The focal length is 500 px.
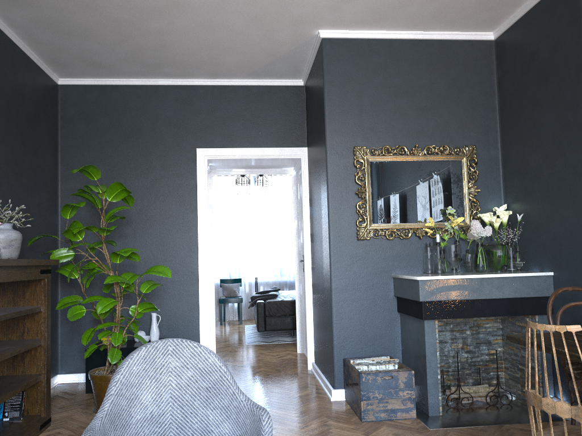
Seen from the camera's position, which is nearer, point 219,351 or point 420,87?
point 420,87

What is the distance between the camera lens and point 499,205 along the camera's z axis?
13.9 ft

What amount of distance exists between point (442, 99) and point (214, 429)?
3.35m

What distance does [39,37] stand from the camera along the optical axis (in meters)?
4.13

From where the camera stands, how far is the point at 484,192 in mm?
4229

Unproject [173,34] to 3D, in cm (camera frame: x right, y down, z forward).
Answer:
(-97, -158, 416)

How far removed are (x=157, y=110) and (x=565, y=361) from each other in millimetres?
4278

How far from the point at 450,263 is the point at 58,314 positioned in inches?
145

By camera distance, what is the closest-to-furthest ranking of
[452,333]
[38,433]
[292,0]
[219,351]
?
[38,433], [292,0], [452,333], [219,351]

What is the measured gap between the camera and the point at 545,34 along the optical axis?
3.62 meters

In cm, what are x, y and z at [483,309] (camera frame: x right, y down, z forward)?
(136, 59, 355)

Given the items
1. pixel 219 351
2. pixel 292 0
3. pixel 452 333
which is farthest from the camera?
pixel 219 351

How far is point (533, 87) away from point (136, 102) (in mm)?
3663

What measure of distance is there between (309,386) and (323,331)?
487 millimetres

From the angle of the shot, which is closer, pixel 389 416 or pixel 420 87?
pixel 389 416

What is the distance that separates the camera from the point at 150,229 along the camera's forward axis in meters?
5.06

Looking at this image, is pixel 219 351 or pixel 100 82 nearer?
pixel 100 82

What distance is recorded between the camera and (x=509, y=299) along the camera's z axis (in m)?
3.58

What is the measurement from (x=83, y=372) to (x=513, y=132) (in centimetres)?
447

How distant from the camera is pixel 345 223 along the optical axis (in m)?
4.10

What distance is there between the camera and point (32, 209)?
14.3 ft

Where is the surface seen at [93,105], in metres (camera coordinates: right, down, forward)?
(-1.99, -1.21, 5.08)

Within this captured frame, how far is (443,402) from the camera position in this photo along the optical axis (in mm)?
3797
